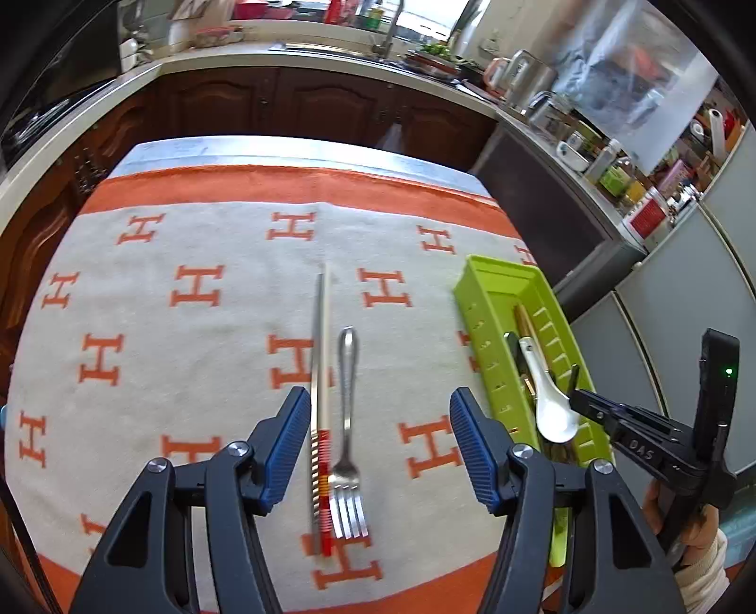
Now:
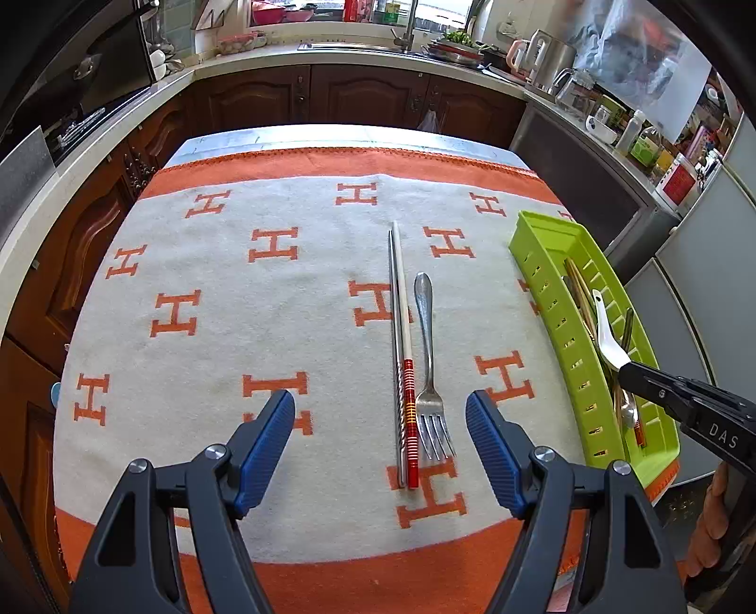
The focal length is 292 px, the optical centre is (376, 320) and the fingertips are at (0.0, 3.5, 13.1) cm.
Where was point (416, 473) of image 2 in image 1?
[329, 542]
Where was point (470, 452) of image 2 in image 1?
[387, 522]
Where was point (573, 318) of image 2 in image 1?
[512, 384]
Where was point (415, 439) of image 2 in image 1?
[329, 510]
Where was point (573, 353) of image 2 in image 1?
[508, 420]
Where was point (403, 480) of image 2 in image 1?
[318, 547]
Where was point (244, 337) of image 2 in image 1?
[163, 394]
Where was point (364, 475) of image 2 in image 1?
[279, 541]
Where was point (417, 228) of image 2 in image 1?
[352, 271]
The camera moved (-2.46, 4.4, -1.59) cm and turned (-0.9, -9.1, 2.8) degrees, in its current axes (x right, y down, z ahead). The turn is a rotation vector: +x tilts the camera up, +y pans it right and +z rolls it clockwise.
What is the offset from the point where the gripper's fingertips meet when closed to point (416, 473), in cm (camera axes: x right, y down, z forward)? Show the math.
In image 1: (329, 542)
Lens distortion: too large to triangulate
Depth by eye: about 16.3 cm
Right of the camera: about 2.5 cm
Down from the camera: about 9.5 cm
From the fingertips = (right, down, depth) - fingertips = (2.5, 9.5, 16.3) - (0.0, 3.5, 13.1) = (2.5, 6.0, 3.2) cm
Between the fingers? no
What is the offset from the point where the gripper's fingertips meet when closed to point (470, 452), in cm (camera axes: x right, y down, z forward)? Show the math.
In image 1: (387, 522)
Lens distortion: too large to triangulate
Depth by eye: about 18.0 cm
Right of the camera: about 6.5 cm
Down from the camera: about 9.1 cm
From the fingertips = (right, down, depth) - fingertips = (6.5, 9.1, 18.0) - (0.0, 3.5, 13.1) = (6.5, 5.6, 4.9) cm
Between the fingers? no
